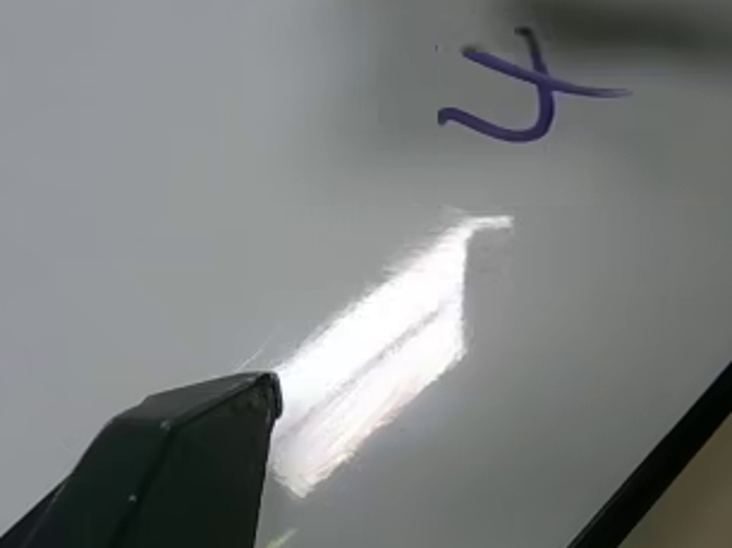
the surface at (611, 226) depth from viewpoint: 5.2 inches
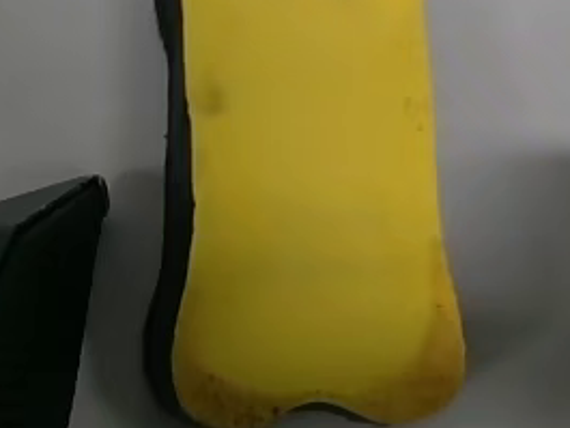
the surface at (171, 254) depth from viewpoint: 4.1 inches
